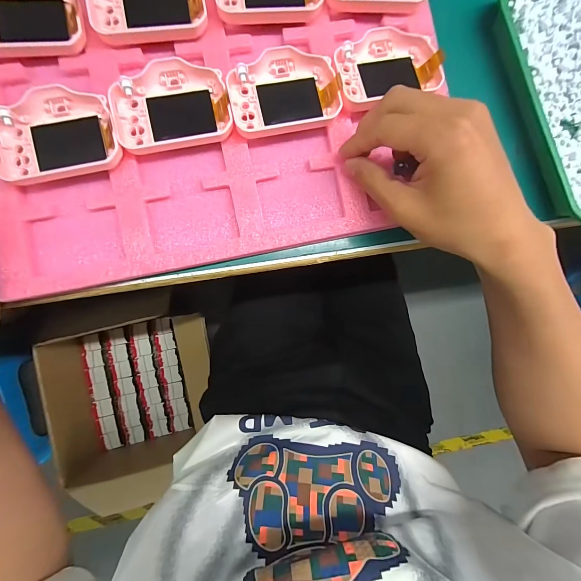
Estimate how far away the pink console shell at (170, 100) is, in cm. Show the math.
Endpoints: (110, 113), (227, 94)
True size ~ 8.8 cm
Size in pixels = sqrt((227 - 110)**2 + (113 - 94)**2) = 119 px
Focal length ~ 300 px
Distance = focal length * true size / size in pixels = 300 * 8.8 / 119 = 22.2 cm
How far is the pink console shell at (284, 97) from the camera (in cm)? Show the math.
Endpoints: (229, 101), (339, 80)
True size ~ 8.7 cm
Size in pixels = sqrt((339 - 229)**2 + (101 - 80)**2) = 112 px
Distance = focal length * true size / size in pixels = 300 * 8.7 / 112 = 23.3 cm
